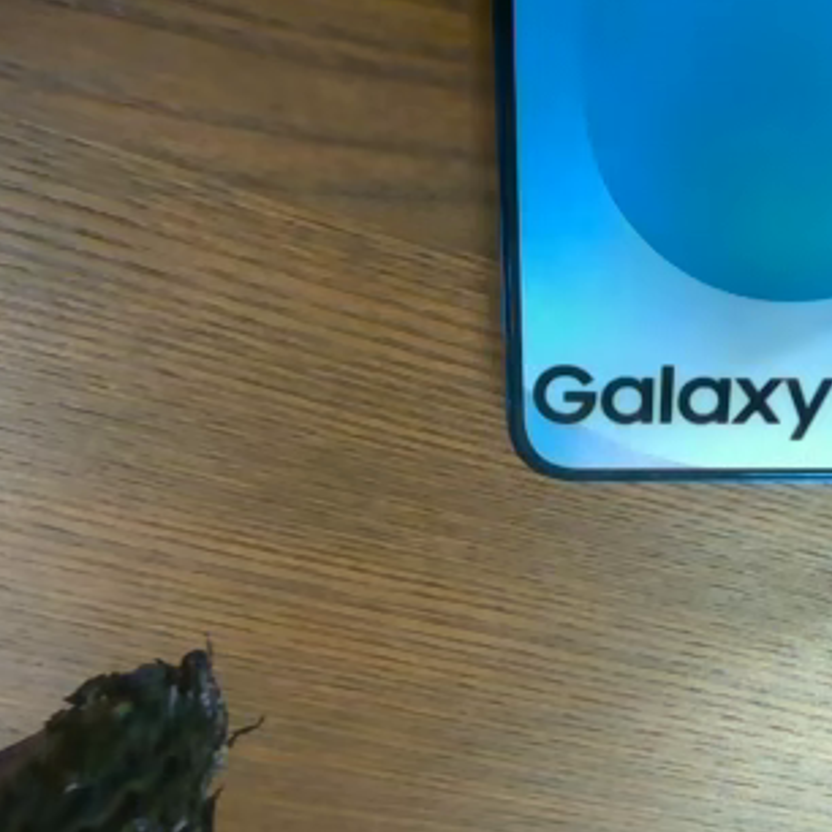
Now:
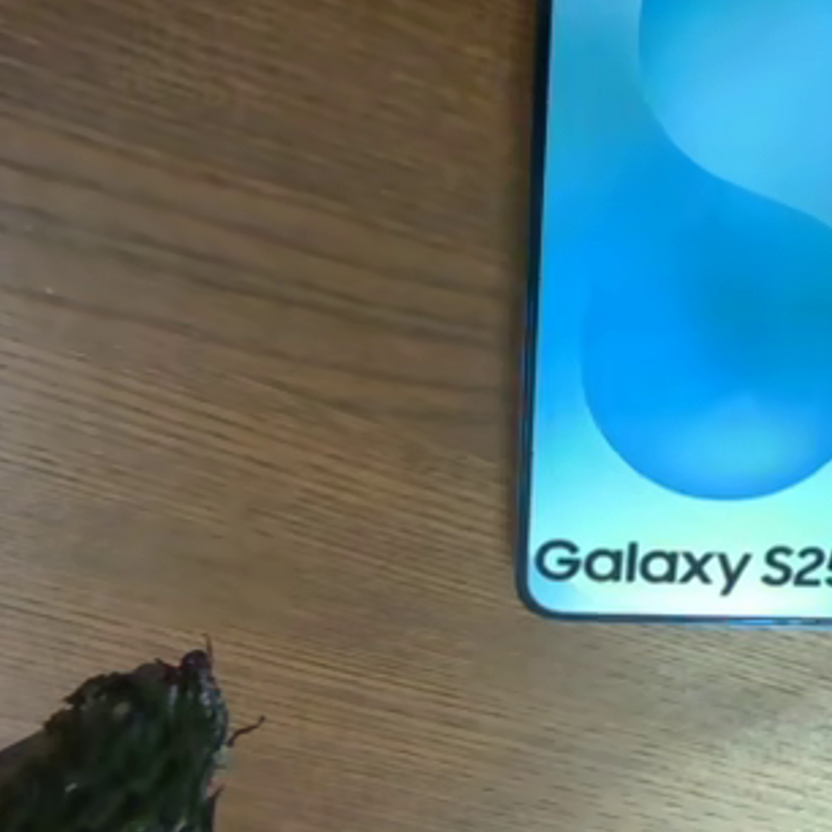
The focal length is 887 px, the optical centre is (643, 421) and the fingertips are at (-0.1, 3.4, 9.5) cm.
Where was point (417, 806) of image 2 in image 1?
[408, 724]
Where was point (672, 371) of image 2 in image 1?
[715, 108]
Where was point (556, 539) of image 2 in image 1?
[560, 365]
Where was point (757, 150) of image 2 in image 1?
out of view
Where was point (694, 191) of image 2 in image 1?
out of view
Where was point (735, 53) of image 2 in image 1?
out of view
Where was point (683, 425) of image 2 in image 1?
[731, 198]
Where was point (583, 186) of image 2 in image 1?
out of view
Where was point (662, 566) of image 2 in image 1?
[709, 401]
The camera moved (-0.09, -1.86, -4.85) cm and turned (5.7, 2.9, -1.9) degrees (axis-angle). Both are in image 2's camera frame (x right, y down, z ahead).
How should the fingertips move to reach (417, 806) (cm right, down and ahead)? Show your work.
Same point in image 1: (408, 724)
Lens distortion: small
With the camera's turn undone = (408, 724) rotated by (-5.7, -2.9, 1.9) degrees = (337, 823)
Parallax in x = 337 - 417 = -80 px
Pixels from centre = 337 - 643 = -306 px
Depth = (focal length · move right - pixels from centre · move ahead) / parallax = (887 · (-0.09) - (-306) · (-4.85)) / (-80) = (-79.83 - 1484.1) / (-80) = -1563.93 / (-80) = 19.5 cm
Right of the camera = (x - centre x) · depth / focal length = (417 - 643) · 19.5 / 887 = -5.0 cm
Down from the camera = (y - centre y) · depth / focal length = (806 - 421) · 19.5 / 887 = 8.5 cm
Offset = (right, down, depth) - fingertips = (-5.0, 8.5, 19.5) - (-0.1, 3.4, 9.5) = (-4.9, 5.1, 10.0) cm
Would closing now pinch that exact spot? no
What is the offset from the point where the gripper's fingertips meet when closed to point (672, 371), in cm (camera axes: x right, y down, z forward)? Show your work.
Same point in image 1: (715, 108)
Lens distortion: small
With the camera's turn undone = (715, 108) rotated by (-5.7, -2.9, 1.9) degrees = (677, 207)
Parallax in y = 207 - 371 = -164 px
Pixels from centre = 207 - 421 = -214 px
Depth = (focal length · move down - pixels from centre · move ahead) / parallax = (887 · (-1.86) - (-214) · (-4.85)) / (-164) = (-1649.82 - 1037.9) / (-164) = -2687.72 / (-164) = 16.4 cm
Right of the camera = (x - centre x) · depth / focal length = (672 - 643) · 16.4 / 887 = 0.5 cm
Down from the camera = (y - centre y) · depth / focal length = (371 - 421) · 16.4 / 887 = -0.9 cm
Offset = (right, down, depth) - fingertips = (0.5, -0.9, 16.4) - (-0.1, 3.4, 9.5) = (0.6, -4.3, 6.9) cm
Would closing now pinch that exact spot? no
